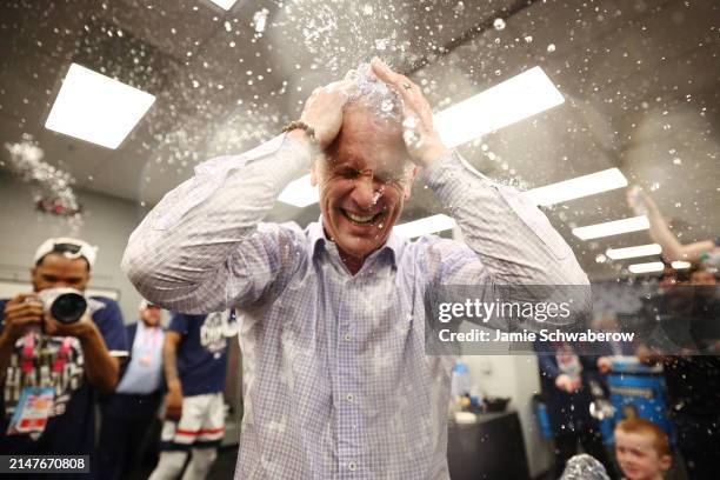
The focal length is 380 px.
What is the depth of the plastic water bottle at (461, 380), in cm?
217.7
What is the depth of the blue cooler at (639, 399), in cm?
124.6
